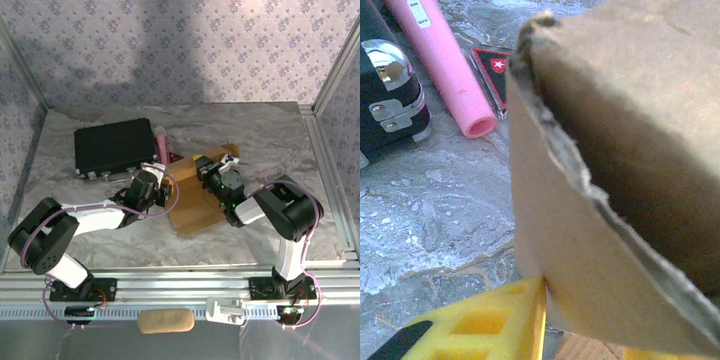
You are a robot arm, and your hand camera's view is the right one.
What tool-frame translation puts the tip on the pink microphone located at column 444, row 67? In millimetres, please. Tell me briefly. Should be 83 mm left, 57 mm up and 121 mm forward.
